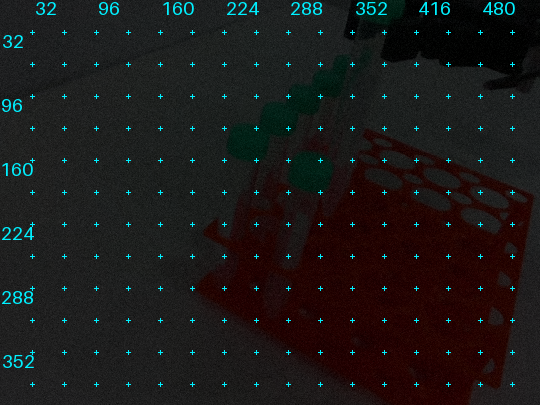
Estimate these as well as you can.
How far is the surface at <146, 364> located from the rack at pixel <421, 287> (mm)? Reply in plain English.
The straight-line distance between the surface at <146, 364> and the rack at pixel <421, 287> is 158 mm.

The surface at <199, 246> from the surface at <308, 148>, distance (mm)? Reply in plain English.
The actual distance between the surface at <199, 246> and the surface at <308, 148> is close to 100 mm.

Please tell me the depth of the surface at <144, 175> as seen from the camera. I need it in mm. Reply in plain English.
The surface at <144, 175> appears at a camera distance of 403 mm.

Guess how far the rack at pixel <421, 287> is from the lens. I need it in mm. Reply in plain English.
The z-distance from the camera to the rack at pixel <421, 287> is 295 mm.

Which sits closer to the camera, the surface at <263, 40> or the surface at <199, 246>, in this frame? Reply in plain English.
The surface at <263, 40> and the surface at <199, 246> differ in depth, and the closer of them is the surface at <199, 246>.

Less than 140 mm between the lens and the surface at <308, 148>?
No.

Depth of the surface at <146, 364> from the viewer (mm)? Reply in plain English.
The camera sees the surface at <146, 364> at a depth of 274 mm.

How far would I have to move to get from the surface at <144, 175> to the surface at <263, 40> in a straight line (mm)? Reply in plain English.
The distance separating the surface at <144, 175> and the surface at <263, 40> is roughly 370 mm.

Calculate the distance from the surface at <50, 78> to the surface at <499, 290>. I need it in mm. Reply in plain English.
The actual distance between the surface at <50, 78> and the surface at <499, 290> is close to 424 mm.

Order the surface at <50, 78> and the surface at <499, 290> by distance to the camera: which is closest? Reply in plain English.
Weighing the surface at <50, 78> against the surface at <499, 290> for camera distance, the nearer is the surface at <499, 290>.

